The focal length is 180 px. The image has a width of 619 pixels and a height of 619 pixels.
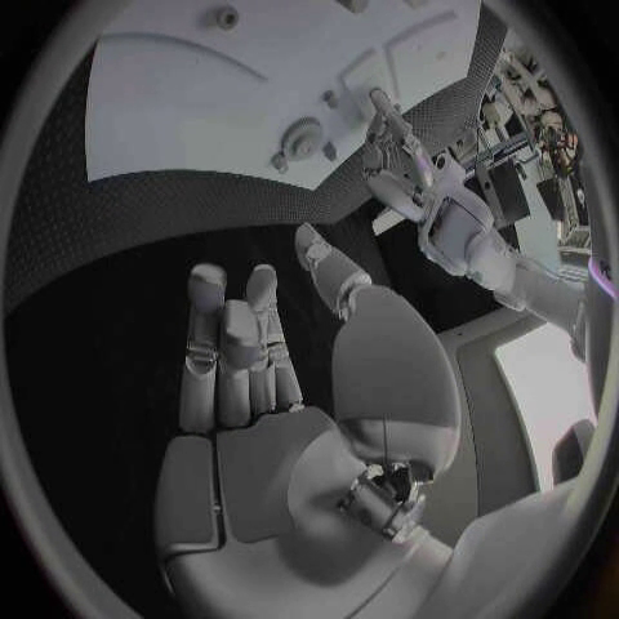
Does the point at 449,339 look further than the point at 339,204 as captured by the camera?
Yes

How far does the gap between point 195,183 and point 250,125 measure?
0.090m

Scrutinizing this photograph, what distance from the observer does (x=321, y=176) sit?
32.6cm

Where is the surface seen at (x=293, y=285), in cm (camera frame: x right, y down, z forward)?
(-5.7, -8.9, 82.7)

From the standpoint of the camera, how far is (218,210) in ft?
0.819

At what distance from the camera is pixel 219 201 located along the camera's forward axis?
23.2 cm

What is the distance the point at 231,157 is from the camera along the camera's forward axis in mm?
170

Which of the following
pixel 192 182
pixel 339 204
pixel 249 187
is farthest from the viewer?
pixel 339 204

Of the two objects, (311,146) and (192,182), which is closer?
(192,182)

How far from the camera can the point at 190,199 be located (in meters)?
0.186

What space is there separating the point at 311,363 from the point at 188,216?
2.247 ft

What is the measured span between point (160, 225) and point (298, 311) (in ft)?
2.161

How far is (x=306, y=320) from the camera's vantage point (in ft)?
2.729

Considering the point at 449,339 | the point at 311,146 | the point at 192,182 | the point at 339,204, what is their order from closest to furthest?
the point at 192,182
the point at 311,146
the point at 339,204
the point at 449,339

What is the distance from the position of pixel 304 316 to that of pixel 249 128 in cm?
71.3

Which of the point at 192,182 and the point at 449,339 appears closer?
the point at 192,182

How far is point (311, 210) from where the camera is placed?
0.486m

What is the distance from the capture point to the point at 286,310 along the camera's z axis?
765mm

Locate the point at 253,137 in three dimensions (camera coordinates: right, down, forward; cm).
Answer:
(-6.1, -16.1, 16.0)

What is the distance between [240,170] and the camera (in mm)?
200

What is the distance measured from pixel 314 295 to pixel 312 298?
13 millimetres

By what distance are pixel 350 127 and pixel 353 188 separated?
0.285 meters

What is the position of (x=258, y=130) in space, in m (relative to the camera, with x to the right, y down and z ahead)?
(-0.054, -0.164, 0.156)
